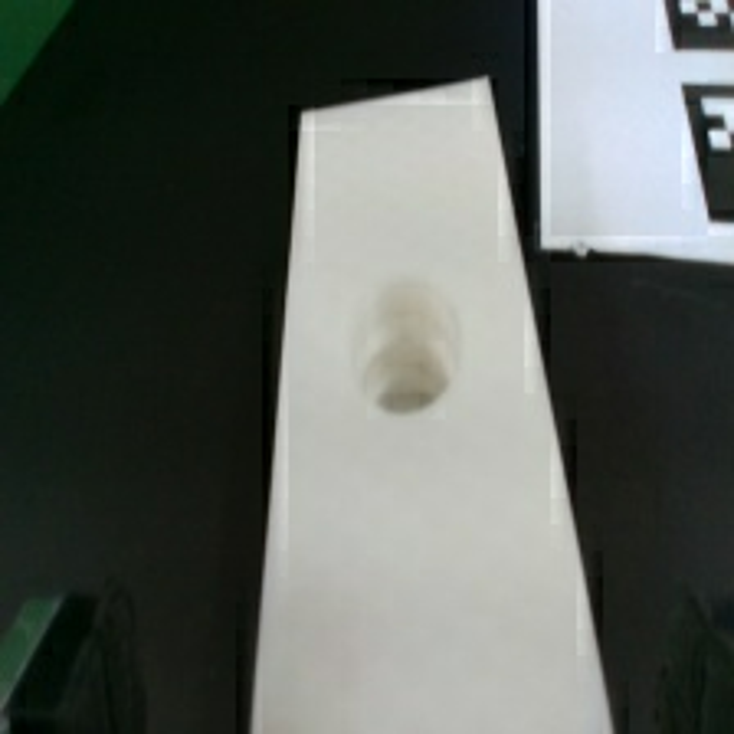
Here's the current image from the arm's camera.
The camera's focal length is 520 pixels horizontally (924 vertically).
The depth of the long white plastic panel seen at (x=401, y=525) is 0.099 meters.
Between pixel (x=624, y=434) and the dark tabletop seen at (x=132, y=394), the one that lies farther from the camera is the dark tabletop seen at (x=132, y=394).
The image puts pixel (x=172, y=679) at a depth of 0.124 meters.
The estimated depth of the marker board seen at (x=656, y=132) from the camera is 0.188 meters.
The scene depth at pixel (x=656, y=552) is 0.124 meters.
The distance from the camera to pixel (x=348, y=421) is 0.111 meters.
The camera sees pixel (x=647, y=162) at a depth of 0.182 meters.
